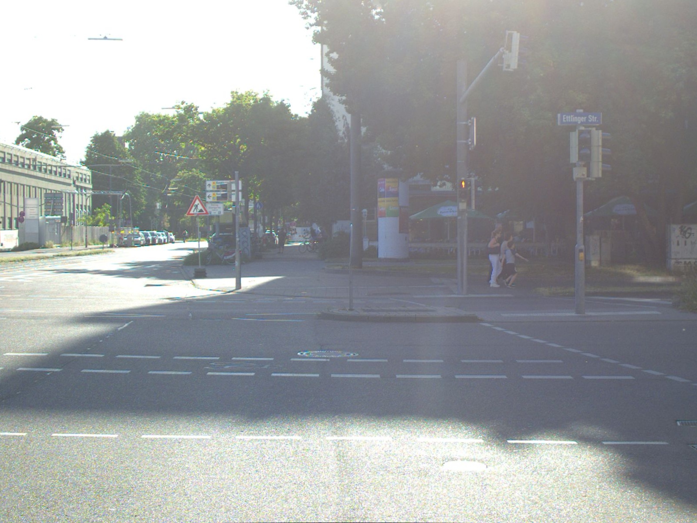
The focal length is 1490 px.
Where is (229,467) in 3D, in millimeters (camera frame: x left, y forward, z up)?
(805, 10092, -1385)

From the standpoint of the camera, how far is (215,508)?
864 centimetres

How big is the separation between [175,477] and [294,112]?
66.8 meters

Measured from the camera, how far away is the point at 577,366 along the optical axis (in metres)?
17.8

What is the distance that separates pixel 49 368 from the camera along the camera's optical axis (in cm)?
1671

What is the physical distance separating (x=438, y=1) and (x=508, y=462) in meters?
38.3

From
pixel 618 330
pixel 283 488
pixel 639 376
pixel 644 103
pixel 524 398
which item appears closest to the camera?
pixel 283 488

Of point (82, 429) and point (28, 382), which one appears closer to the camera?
point (82, 429)

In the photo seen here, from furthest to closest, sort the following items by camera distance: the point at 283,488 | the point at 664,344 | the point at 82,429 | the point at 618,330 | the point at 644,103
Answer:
the point at 644,103 > the point at 618,330 > the point at 664,344 > the point at 82,429 > the point at 283,488

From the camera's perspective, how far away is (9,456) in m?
10.4

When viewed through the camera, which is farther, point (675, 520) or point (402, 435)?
point (402, 435)

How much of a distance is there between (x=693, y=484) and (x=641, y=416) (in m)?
3.56

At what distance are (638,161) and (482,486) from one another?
35.0 metres

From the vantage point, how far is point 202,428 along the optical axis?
1198cm

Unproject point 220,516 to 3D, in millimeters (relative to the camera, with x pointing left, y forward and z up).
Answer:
(714, 8339, -1416)

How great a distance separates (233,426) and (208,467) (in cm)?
205

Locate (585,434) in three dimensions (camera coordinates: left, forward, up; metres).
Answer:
(-1.92, 12.10, -1.39)

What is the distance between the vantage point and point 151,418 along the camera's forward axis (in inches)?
498

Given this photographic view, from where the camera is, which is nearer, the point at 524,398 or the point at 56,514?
the point at 56,514

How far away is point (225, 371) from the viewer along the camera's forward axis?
16.9 metres

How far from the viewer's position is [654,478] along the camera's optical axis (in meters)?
9.90

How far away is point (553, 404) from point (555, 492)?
4952 millimetres

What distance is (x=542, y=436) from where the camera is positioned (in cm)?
1189
